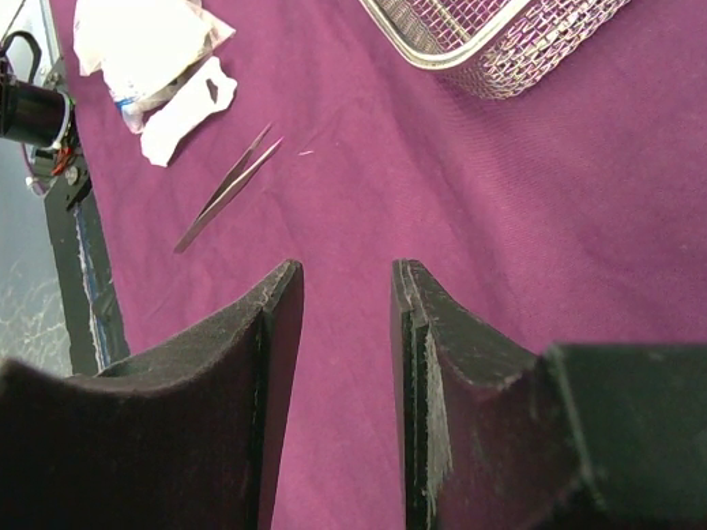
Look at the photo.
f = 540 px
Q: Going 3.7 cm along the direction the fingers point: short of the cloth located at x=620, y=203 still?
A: Yep
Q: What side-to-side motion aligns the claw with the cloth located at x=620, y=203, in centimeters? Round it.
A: Right 11 cm
